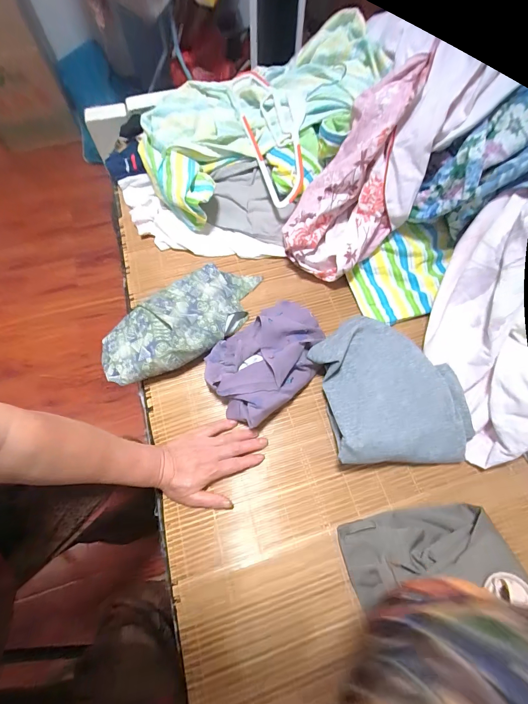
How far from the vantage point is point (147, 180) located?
70.8 centimetres

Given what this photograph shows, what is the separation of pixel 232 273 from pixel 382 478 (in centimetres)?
44.3

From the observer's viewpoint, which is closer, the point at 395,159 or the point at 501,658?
the point at 501,658

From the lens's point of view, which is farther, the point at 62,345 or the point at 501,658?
the point at 62,345

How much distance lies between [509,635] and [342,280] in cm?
53.6

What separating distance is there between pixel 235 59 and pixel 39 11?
109.3cm

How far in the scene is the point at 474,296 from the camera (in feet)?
1.684

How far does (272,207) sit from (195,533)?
60.2cm

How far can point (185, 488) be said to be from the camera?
0.450 meters

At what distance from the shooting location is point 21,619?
2.368 feet

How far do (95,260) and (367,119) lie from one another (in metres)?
1.010

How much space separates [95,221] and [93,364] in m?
0.624

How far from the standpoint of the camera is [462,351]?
20.28 inches

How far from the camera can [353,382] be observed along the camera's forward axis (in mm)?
494

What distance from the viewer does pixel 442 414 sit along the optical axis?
46.5 centimetres

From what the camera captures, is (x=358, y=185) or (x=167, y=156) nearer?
(x=358, y=185)

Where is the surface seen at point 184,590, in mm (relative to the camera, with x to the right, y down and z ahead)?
(-104, 312, 417)

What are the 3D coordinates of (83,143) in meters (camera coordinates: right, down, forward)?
(-0.841, -0.971, 1.484)

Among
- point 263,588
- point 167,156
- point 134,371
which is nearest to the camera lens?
point 263,588

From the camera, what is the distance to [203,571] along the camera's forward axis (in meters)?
0.425

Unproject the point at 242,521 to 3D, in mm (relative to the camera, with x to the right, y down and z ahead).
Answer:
(-30, 242, 455)

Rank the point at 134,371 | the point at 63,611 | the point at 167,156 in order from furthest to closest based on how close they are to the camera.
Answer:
the point at 63,611 > the point at 167,156 > the point at 134,371

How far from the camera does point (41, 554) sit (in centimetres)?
39.3
